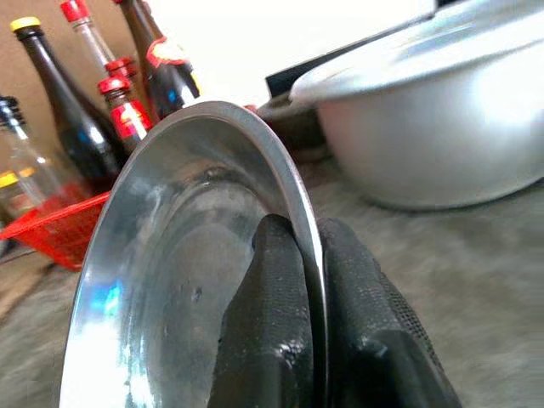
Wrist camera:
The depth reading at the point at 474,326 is 17.4 centimetres.
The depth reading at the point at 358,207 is 31.8 centimetres.
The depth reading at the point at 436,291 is 20.3 centimetres.
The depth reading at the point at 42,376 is 26.8 centimetres.
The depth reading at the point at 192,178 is 17.9 centimetres.
